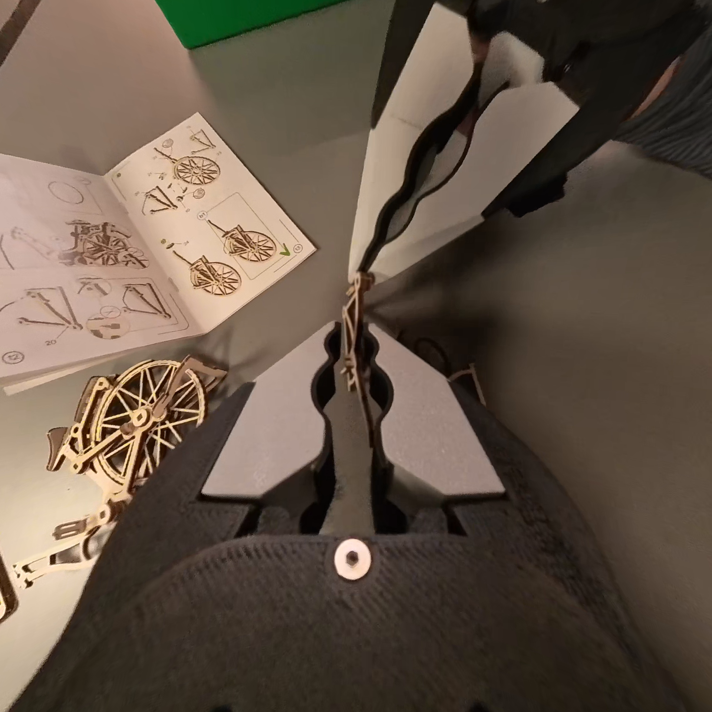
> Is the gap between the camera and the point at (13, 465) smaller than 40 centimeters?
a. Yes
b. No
a. Yes
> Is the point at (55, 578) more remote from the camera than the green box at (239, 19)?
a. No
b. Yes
a. No
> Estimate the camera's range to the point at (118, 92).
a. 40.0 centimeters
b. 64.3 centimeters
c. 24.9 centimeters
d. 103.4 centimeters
c. 24.9 centimeters
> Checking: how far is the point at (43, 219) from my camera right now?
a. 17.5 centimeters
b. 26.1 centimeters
a. 17.5 centimeters
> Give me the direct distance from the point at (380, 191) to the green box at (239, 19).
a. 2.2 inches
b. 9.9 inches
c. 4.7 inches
b. 9.9 inches
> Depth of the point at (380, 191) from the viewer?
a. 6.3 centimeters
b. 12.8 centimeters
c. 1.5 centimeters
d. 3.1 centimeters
b. 12.8 centimeters
